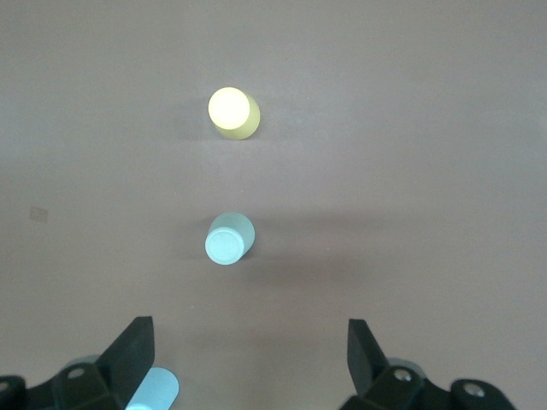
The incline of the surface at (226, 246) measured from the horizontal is 2°.
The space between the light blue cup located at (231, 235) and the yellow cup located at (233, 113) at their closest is 12 cm.
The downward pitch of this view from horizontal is 82°.
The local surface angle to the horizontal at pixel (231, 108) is 4°.
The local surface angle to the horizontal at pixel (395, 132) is 0°.
